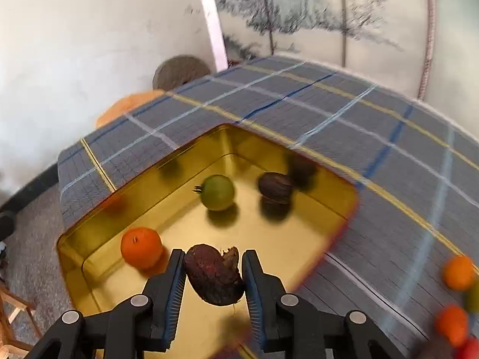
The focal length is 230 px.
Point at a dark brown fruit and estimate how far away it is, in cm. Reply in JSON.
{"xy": [275, 188], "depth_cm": 21.3}
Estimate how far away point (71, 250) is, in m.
0.205
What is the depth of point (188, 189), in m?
0.270
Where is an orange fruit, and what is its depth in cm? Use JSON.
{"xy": [141, 252], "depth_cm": 19.3}
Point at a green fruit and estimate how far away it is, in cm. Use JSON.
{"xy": [217, 192], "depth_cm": 22.1}
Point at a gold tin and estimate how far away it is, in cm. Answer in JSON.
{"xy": [79, 254], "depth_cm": 21.6}
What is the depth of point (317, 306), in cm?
15.8
